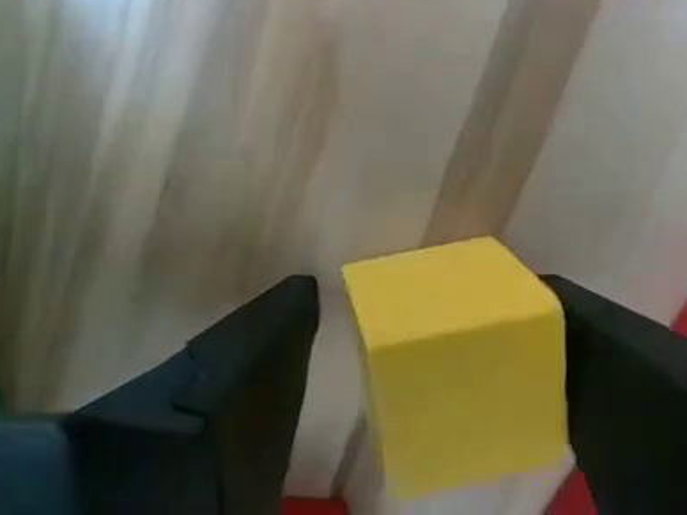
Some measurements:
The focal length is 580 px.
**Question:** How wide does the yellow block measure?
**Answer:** around 28 millimeters

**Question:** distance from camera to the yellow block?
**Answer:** around 82 millimeters

